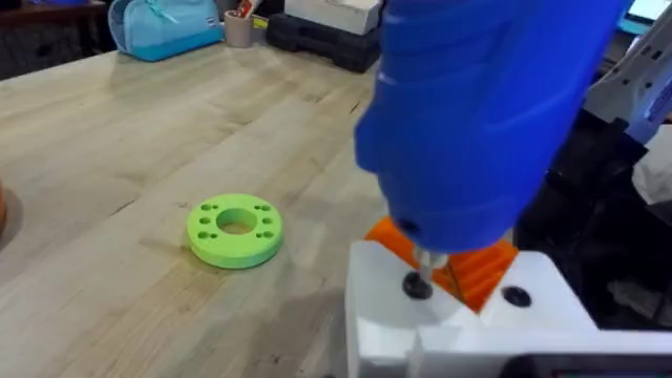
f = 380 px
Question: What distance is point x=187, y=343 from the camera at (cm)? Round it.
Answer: 28

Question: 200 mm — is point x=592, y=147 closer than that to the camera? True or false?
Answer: false

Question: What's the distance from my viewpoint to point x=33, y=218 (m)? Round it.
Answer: 0.35

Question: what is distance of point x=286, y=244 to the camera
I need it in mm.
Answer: 382

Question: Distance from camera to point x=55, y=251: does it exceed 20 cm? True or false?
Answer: true

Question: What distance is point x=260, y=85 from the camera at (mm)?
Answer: 669

